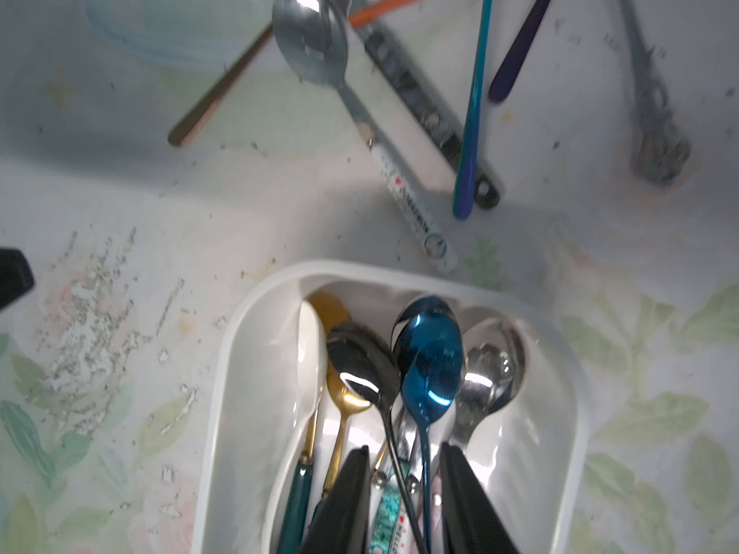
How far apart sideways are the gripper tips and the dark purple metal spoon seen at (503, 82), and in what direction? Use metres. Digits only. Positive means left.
-0.064
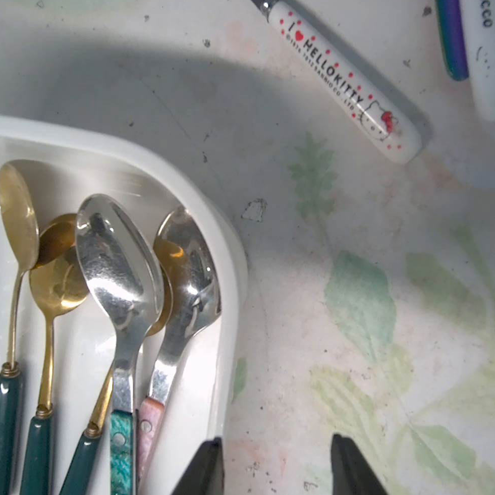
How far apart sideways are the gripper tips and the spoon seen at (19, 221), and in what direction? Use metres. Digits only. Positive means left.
0.113
